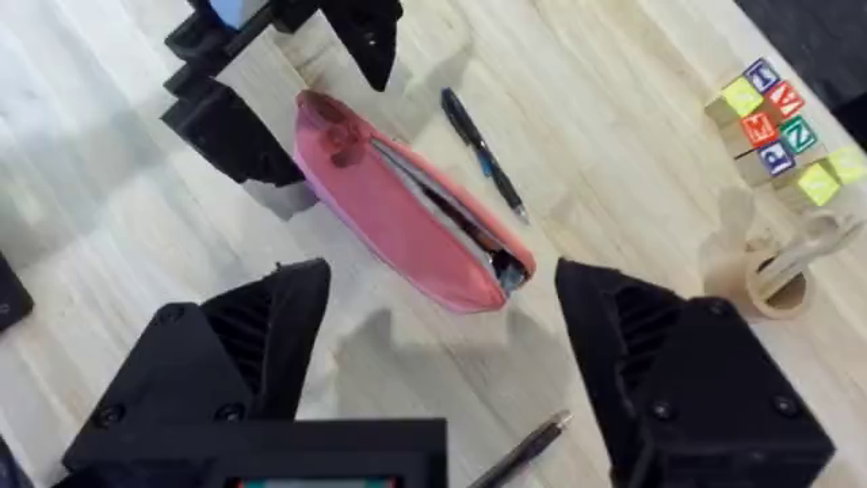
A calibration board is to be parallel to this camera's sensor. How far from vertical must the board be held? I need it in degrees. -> 80
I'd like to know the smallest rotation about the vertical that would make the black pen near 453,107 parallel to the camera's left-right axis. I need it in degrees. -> 58
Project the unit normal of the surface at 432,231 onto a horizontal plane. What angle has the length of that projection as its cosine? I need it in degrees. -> 41
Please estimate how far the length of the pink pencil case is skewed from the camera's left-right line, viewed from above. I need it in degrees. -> 40
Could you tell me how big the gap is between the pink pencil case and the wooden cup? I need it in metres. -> 0.179
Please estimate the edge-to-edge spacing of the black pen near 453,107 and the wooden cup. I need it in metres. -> 0.168
